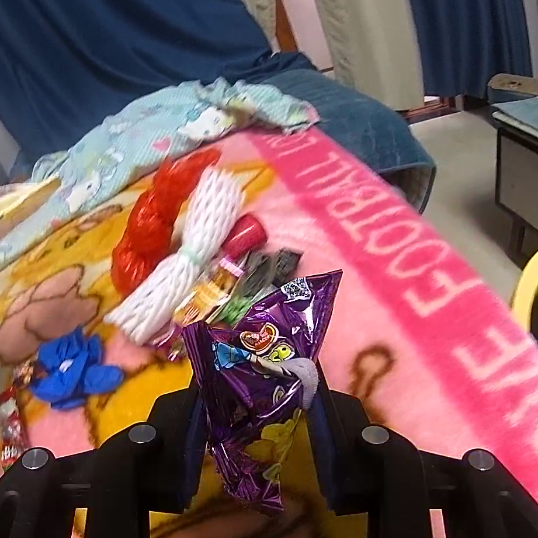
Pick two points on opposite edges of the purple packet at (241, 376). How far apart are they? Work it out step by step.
Actual size ~ 3.6 cm
Edge pixels: (192, 365), (313, 393)
Size in pixels = sqrt((313 - 192)**2 + (393 - 365)**2) = 124 px
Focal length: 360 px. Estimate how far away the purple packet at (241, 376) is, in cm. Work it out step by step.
Depth = focal length * actual size / size in pixels = 360 * 3.6 / 124 = 10.5 cm
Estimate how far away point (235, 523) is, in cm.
14.5
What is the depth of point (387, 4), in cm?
115.3
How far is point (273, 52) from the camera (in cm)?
118.3
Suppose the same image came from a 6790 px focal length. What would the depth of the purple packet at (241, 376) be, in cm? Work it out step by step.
Depth = focal length * actual size / size in pixels = 6790 * 3.6 / 124 = 197.1 cm
